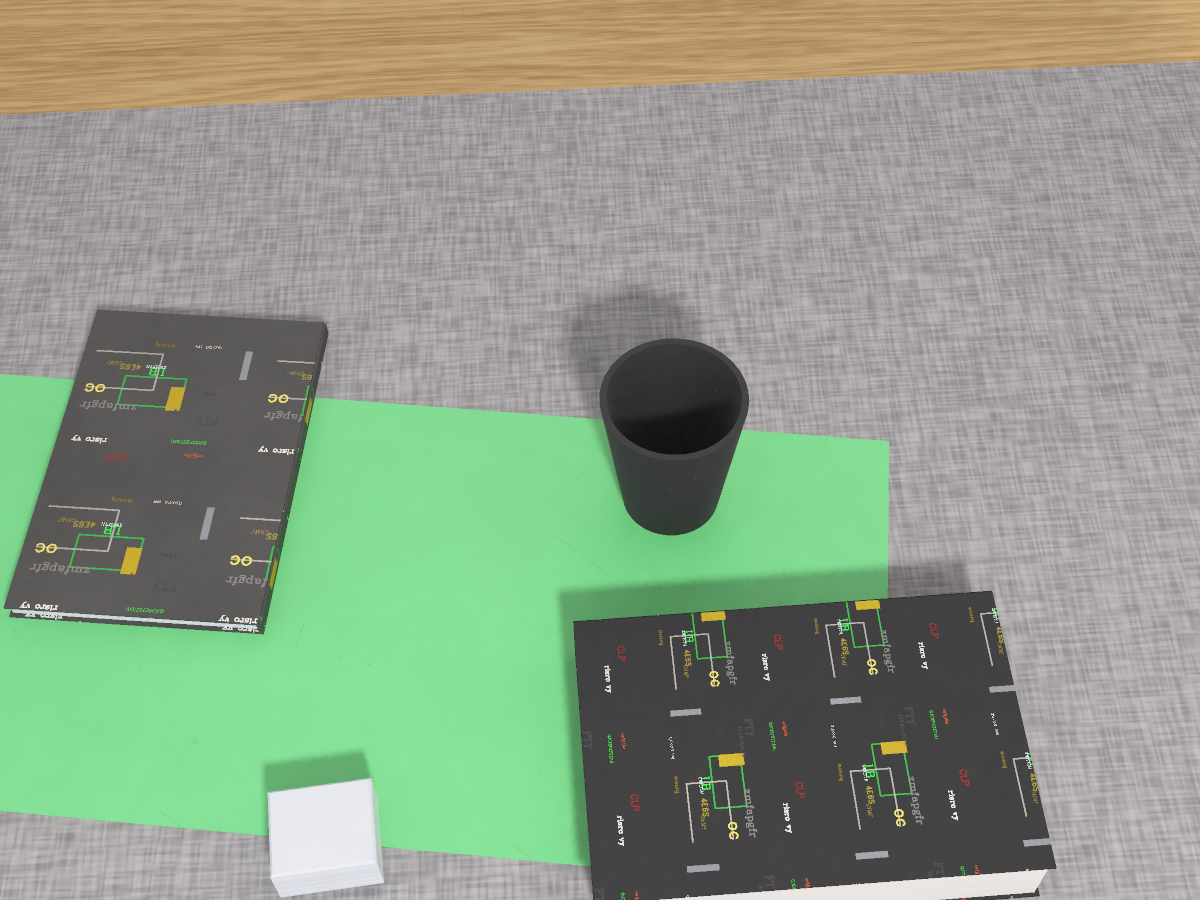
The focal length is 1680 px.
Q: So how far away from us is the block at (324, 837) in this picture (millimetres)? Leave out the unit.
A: 679
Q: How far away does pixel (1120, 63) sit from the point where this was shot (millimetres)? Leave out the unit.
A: 2208
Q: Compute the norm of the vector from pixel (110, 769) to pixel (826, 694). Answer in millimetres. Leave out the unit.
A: 308
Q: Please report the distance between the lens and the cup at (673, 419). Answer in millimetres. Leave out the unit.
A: 786
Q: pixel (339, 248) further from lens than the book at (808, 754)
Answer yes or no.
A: yes
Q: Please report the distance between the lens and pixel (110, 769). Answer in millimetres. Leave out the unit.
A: 724
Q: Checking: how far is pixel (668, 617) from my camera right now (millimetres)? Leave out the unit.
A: 723
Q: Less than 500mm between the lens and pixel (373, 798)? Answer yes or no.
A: no
